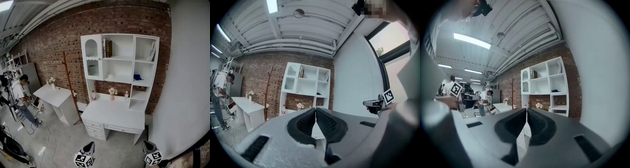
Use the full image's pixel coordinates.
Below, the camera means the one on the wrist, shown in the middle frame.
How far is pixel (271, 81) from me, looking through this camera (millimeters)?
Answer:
1137 mm
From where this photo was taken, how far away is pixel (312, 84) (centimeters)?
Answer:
125.3 cm
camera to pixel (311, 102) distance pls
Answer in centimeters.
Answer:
124.9 cm
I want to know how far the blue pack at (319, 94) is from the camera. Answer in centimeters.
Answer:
110.4 cm
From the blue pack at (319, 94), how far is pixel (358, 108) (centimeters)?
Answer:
81.1 cm
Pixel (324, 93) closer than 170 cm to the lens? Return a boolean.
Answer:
True
